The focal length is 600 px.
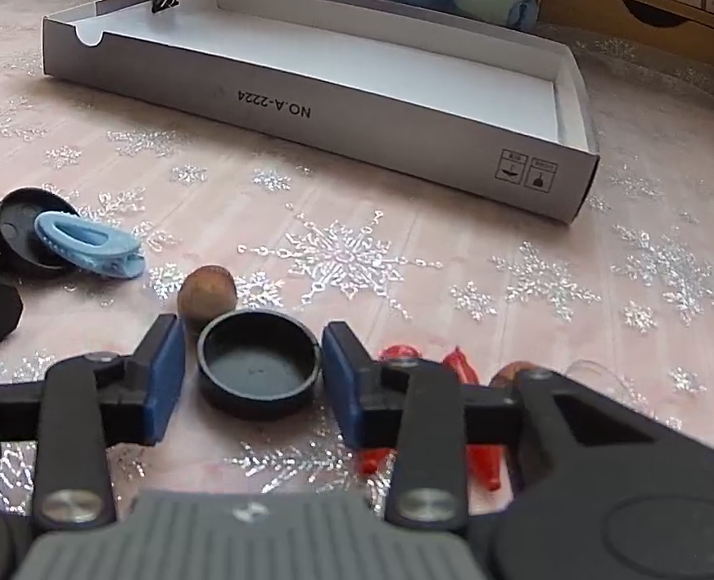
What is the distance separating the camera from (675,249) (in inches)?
10.89

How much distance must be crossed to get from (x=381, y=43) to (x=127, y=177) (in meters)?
0.281

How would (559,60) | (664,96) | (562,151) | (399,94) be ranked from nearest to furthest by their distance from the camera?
(562,151)
(399,94)
(559,60)
(664,96)

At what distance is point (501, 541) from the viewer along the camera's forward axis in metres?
0.057

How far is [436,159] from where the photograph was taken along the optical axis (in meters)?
0.272

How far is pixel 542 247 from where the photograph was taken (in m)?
0.257

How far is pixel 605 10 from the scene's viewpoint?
52.1cm

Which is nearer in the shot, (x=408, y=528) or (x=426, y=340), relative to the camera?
(x=408, y=528)

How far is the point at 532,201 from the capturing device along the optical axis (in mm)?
271

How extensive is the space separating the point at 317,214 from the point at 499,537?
19.7cm

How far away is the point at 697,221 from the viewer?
307 millimetres

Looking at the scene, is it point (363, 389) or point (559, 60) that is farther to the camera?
point (559, 60)

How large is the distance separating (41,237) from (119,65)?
0.147 meters

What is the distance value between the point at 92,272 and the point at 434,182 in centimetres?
16.0

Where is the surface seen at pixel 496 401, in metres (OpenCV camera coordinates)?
(0.022, 0.018, 0.093)

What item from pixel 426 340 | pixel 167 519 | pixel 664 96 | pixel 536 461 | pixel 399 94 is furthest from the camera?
pixel 664 96

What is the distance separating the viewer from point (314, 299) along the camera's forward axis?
203mm

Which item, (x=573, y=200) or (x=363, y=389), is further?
(x=573, y=200)

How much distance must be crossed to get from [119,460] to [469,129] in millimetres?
197

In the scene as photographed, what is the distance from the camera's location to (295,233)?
0.230m

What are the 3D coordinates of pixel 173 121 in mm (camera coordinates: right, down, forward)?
(-91, -83, 286)

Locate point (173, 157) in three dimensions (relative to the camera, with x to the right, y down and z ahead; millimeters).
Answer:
(-82, -59, 259)
